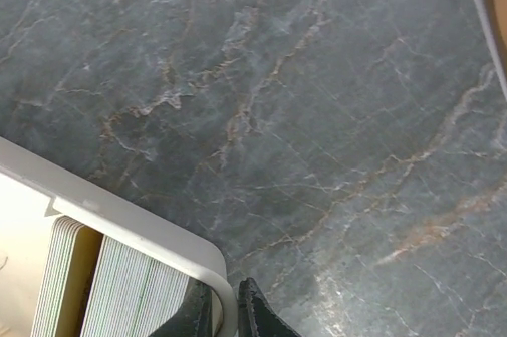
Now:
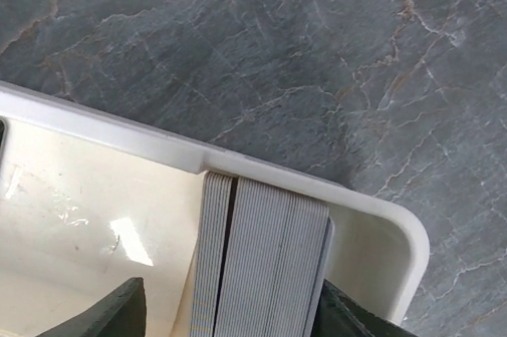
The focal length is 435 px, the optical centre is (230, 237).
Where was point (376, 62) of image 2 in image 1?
[89, 175]
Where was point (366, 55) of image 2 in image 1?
[81, 170]
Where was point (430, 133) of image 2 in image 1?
hidden
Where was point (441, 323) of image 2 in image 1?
out of view
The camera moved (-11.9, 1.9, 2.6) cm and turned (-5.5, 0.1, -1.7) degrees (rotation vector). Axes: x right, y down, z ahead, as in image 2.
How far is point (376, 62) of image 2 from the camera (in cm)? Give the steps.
Match in image 1: (89, 175)
Lens distortion: small
With the camera's turn undone = (89, 175) rotated by (5.5, -0.1, 1.7) degrees = (88, 127)
Shift in x = 88 − 376 = -288 px
Pixels from centre = 88 − 230 = -142 px
Depth = (focal length × move right − pixels from centre × move ahead) / shift = (435 × (-11.9) − (-142) × 2.6) / (-288) = (-5176.5 − (-369.2)) / (-288) = -4807.3 / (-288) = 16.7 cm
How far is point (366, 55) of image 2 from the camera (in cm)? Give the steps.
Match in image 1: (81, 170)
Lens distortion: small
With the camera's turn undone = (81, 170) rotated by (5.5, -0.1, 1.7) degrees = (80, 122)
Shift in x = 80 − 366 = -286 px
Pixels from centre = 80 − 230 = -150 px
Depth = (focal length × move right − pixels from centre × move ahead) / shift = (435 × (-11.9) − (-150) × 2.6) / (-286) = (-5176.5 − (-390)) / (-286) = -4786.5 / (-286) = 16.7 cm
